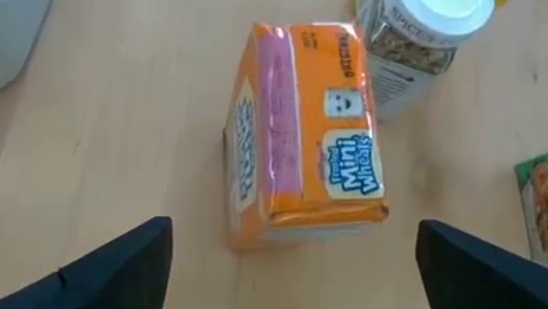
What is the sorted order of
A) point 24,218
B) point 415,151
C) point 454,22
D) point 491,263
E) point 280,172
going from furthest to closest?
point 415,151 → point 24,218 → point 454,22 → point 280,172 → point 491,263

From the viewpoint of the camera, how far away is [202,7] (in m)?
0.29

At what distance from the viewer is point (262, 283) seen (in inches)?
9.84

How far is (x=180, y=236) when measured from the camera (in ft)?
0.81

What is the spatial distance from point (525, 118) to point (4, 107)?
1.087ft

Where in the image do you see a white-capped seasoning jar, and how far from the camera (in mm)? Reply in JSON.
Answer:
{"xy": [429, 9], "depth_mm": 186}

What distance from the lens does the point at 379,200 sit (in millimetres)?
143

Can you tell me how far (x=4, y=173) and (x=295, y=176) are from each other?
18.3cm

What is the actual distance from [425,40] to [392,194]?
0.11 metres

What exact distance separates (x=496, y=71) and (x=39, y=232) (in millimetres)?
309

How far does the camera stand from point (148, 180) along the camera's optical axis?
0.827ft

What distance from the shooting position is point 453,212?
0.28m

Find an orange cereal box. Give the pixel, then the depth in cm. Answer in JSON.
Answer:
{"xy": [305, 133], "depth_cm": 14.3}

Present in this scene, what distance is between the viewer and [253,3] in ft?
0.97

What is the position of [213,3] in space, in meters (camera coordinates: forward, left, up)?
(0.290, 0.039, 0.098)

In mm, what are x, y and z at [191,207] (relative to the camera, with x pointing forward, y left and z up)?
(253, 47, -30)

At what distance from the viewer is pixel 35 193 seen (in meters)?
0.24

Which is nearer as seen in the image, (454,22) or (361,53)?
(361,53)
